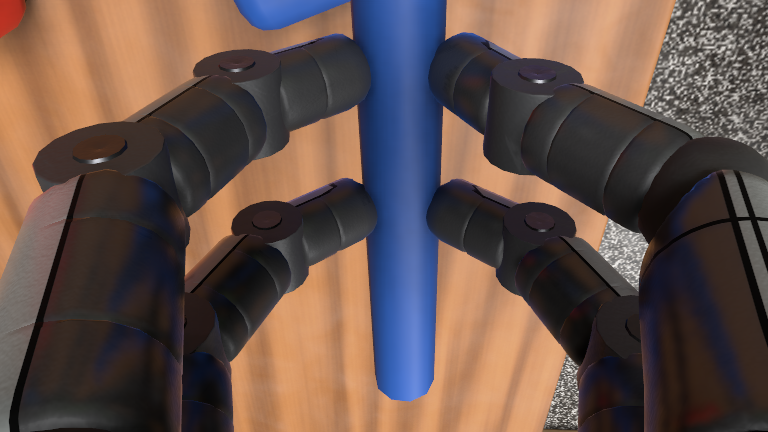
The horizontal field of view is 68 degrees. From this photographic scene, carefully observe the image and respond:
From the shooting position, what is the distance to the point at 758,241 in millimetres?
62

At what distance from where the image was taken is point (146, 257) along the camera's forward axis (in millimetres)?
65

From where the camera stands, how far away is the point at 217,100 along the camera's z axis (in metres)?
0.095

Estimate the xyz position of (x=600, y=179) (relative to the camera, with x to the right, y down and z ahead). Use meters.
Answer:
(0.033, -0.006, 0.087)

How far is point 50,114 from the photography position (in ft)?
1.303

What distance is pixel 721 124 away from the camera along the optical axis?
4.331ft

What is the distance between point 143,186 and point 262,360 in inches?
20.20

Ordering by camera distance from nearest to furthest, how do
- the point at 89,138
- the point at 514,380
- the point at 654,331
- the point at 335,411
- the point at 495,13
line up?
1. the point at 654,331
2. the point at 89,138
3. the point at 495,13
4. the point at 514,380
5. the point at 335,411

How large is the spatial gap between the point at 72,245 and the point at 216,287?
5.0cm

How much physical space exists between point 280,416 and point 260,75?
57.8cm

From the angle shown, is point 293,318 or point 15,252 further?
point 293,318

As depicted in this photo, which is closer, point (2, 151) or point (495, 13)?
point (495, 13)

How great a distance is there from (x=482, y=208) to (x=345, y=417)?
0.534 m

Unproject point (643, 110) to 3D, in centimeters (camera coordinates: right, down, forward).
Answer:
(4.1, -1.7, 8.9)

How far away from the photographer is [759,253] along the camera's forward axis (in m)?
0.060

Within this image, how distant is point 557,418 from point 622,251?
81.5cm

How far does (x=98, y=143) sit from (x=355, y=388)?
535 mm

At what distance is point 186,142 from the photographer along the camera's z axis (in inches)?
3.42

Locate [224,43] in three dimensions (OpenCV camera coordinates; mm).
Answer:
(-102, -110, 361)

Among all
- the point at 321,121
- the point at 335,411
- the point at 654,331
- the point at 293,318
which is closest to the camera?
the point at 654,331

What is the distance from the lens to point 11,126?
0.404 meters

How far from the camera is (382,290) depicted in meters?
0.157
